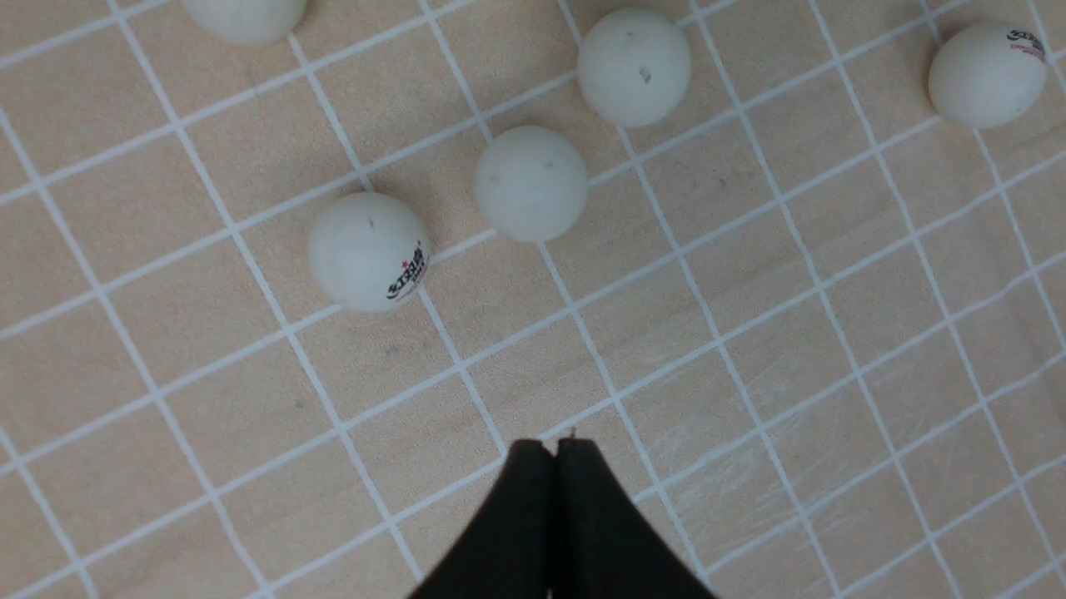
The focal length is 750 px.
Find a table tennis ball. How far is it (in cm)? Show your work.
Location: (368, 244)
Edges: (308, 252), (430, 252)
Span in pixels = 430 - 308 = 122 px
Physical span: about 3.8 cm
Distance = focal length * physical span / span in pixels = 750 * 3.8 / 122 = 23.4 cm
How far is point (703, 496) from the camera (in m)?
0.298
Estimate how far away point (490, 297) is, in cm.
28.0
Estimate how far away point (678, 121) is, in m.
0.293
